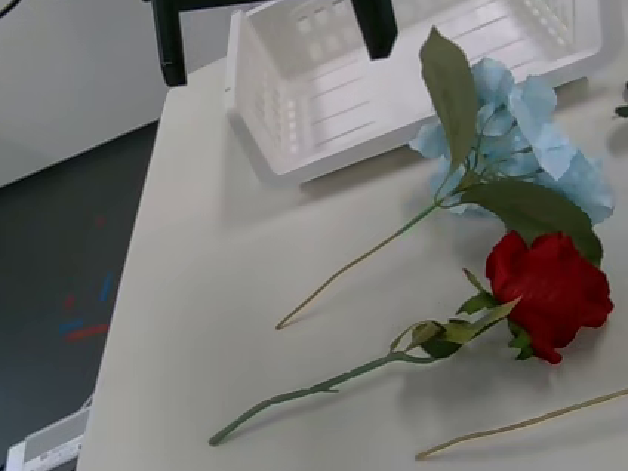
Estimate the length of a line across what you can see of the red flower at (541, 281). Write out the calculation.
True span ≈ 8.2 cm
Opposite edges: (503, 237), (580, 326)
Apparent span = √((580 − 503)² + (326 − 237)²) = 118 px
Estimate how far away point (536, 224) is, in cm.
40.9
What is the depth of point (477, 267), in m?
0.468
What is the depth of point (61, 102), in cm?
264.2
